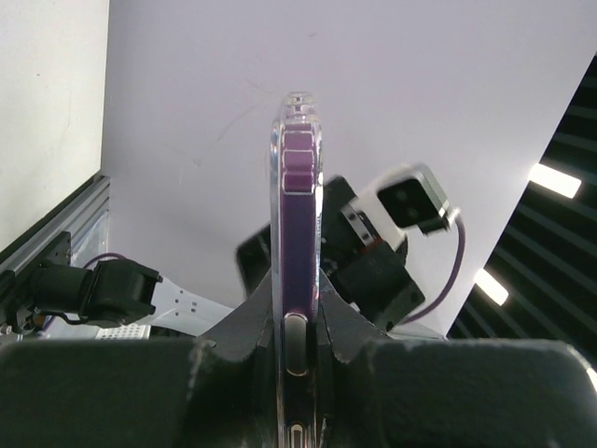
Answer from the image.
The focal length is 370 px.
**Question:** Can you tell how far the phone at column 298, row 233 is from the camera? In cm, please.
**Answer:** 8.1 centimetres.

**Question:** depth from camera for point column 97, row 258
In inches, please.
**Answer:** 27.8 inches.

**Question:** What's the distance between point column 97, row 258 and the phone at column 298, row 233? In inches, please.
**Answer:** 29.2 inches.

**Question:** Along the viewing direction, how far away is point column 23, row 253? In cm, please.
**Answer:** 43.9 centimetres.

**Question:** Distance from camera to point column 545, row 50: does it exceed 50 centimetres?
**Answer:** Yes.

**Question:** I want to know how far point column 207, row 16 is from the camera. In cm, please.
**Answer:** 61.5 centimetres.

